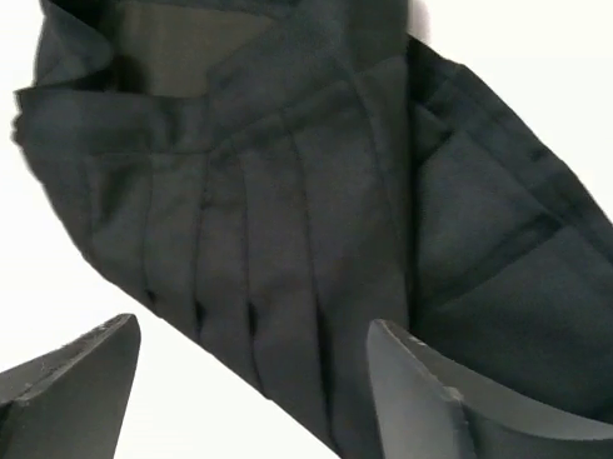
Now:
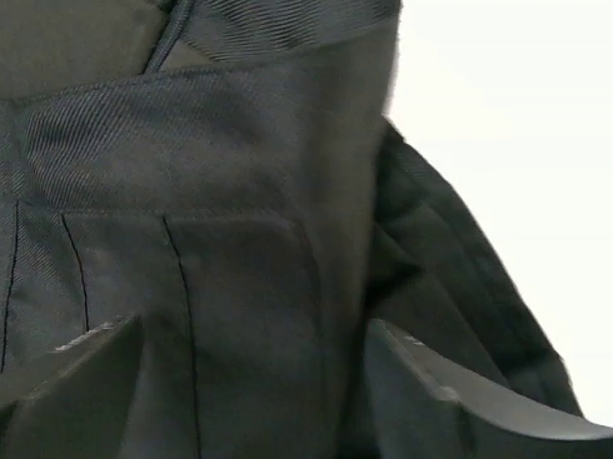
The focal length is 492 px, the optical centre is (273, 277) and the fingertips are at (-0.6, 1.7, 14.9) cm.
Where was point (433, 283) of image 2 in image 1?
[466, 139]
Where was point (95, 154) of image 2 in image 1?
[246, 85]
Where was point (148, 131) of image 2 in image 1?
[270, 61]
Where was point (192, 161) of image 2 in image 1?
[293, 69]
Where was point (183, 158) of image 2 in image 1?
[288, 69]
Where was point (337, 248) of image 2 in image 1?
[378, 96]
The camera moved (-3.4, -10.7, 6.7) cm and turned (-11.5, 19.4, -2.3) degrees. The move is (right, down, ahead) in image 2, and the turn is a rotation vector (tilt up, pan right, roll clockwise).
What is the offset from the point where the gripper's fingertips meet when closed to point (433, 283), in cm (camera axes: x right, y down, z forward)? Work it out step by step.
Same point in image 1: (466, 139)
Lens distortion: small
Without the rotation = (466, 139) rotated by (11.5, -19.4, 2.3) degrees = (305, 44)
Disparity in y = 44 − 283 = -239 px
Pixels from centre = 44 − 277 = -233 px
Depth = (focal length × move down − pixels from centre × move ahead) ÷ disparity = (492 × (-10.7) − (-233) × 6.7) ÷ (-239) = (-5264.4 − (-1561.1)) ÷ (-239) = -3703.3 ÷ (-239) = 15.5 cm
Right of the camera = (x − centre x) × depth ÷ focal length = (433 − 273) × 15.5 ÷ 492 = 5.0 cm
Down from the camera = (y − centre y) × depth ÷ focal length = (283 − 277) × 15.5 ÷ 492 = 0.2 cm
From the fingertips = (right, down, depth) − fingertips = (5.0, 0.2, 15.5) − (-0.6, 1.7, 14.9) = (5.6, -1.5, 0.6) cm
Would closing now pinch that exact spot? no
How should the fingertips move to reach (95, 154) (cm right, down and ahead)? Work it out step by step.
Same point in image 1: (246, 85)
Lens distortion: small
Without the rotation = (246, 85) rotated by (11.5, -19.4, 2.3) degrees = (66, -69)
Disparity in y = -69 − 154 = -223 px
Pixels from centre = -69 − 277 = -346 px
Depth = (focal length × move down − pixels from centre × move ahead) ÷ disparity = (492 × (-10.7) − (-346) × 6.7) ÷ (-223) = (-5264.4 − (-2318.2)) ÷ (-223) = -2946.2 ÷ (-223) = 13.2 cm
Right of the camera = (x − centre x) × depth ÷ focal length = (95 − 273) × 13.2 ÷ 492 = -4.8 cm
Down from the camera = (y − centre y) × depth ÷ focal length = (154 − 277) × 13.2 ÷ 492 = -3.3 cm
From the fingertips = (right, down, depth) − fingertips = (-4.8, -3.3, 13.2) − (-0.6, 1.7, 14.9) = (-4.2, -5.0, -1.7) cm
Would closing now pinch that exact spot? no
